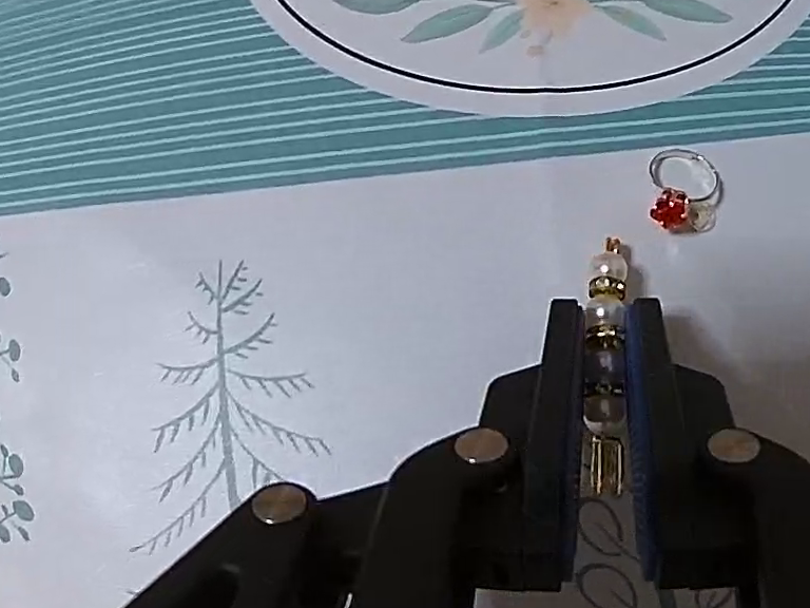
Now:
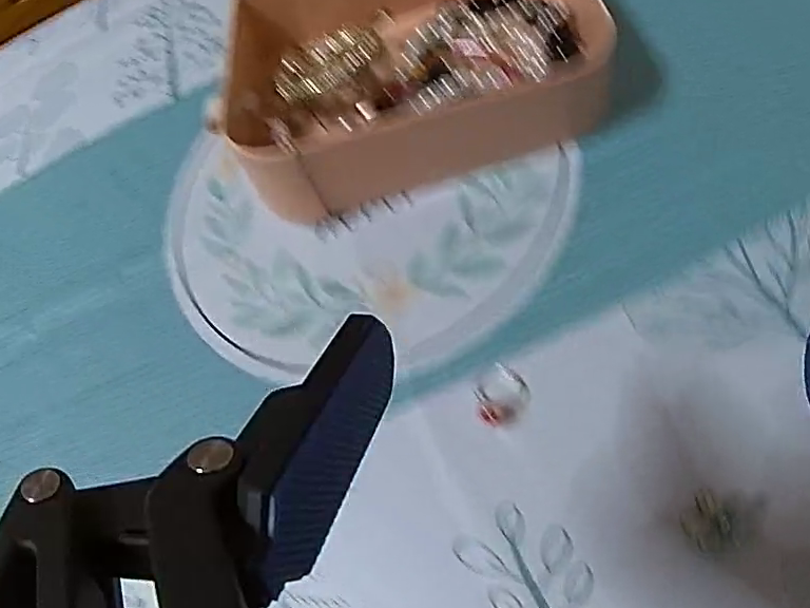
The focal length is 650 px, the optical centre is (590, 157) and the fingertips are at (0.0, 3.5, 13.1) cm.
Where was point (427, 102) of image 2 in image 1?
out of view
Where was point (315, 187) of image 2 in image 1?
out of view
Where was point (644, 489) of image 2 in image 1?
out of view
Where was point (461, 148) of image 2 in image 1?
out of view
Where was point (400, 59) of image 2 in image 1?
out of view
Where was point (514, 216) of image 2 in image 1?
out of view
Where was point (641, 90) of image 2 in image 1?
out of view
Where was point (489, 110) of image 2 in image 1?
out of view
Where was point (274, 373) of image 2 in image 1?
[340, 60]
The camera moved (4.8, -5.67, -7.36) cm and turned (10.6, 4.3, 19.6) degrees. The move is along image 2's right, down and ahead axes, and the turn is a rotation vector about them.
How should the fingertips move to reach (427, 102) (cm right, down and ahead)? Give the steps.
Match in image 1: out of view, so can't triangulate
Depth by eye: about 29.4 cm
Right of the camera = (x - centre x) * depth / focal length = (427 - 590) * 29.4 / 650 = -7.4 cm
Down from the camera = (y - centre y) * depth / focal length = (102 - 157) * 29.4 / 650 = -2.5 cm
Offset = (right, down, depth) - fingertips = (-7.4, -2.5, 29.4) - (0.0, 3.5, 13.1) = (-7.4, -6.0, 16.3) cm
Is that point where the fingertips would close? no
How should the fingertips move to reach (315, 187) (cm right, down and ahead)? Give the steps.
Match in image 1: out of view, so can't triangulate
Depth by eye: about 25.3 cm
Right of the camera: about -11.4 cm
Down from the camera: about 1.2 cm
Offset = (right, down, depth) - fingertips = (-11.4, 1.2, 25.3) - (0.0, 3.5, 13.1) = (-11.4, -2.3, 12.2) cm
Is that point where the fingertips would close? no
